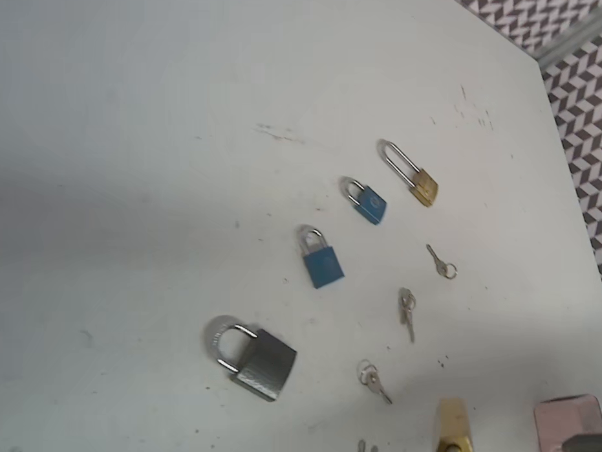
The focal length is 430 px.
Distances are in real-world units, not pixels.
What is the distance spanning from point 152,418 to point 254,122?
0.194 m

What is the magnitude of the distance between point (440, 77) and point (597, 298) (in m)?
0.419

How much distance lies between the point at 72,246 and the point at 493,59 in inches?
23.79

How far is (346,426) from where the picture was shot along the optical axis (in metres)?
0.305

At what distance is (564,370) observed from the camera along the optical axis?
0.475m

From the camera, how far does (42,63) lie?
0.291 m

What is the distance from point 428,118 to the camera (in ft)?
1.577

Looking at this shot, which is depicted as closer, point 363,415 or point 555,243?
point 363,415

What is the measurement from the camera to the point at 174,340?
27.2 cm

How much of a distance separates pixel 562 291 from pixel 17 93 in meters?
0.580

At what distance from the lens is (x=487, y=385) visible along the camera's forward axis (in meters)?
0.392

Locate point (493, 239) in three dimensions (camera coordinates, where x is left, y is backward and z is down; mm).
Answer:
(-228, -479, 15)

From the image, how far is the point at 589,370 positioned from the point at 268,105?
20.32 inches

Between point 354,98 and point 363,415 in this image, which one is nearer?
point 363,415

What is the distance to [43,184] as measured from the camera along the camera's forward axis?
270mm

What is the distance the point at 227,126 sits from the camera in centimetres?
33.7

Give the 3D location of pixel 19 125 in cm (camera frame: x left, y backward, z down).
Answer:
(13.0, -27.4, -4.5)

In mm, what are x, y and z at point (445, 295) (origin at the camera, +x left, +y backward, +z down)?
(-140, -402, 65)

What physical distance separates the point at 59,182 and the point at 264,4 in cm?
21.6

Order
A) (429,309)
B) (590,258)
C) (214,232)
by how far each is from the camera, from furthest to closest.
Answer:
(590,258) > (429,309) > (214,232)

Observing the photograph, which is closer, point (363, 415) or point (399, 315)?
point (363, 415)

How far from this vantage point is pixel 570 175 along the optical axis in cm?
74.2

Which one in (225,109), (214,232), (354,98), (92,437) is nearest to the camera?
(92,437)
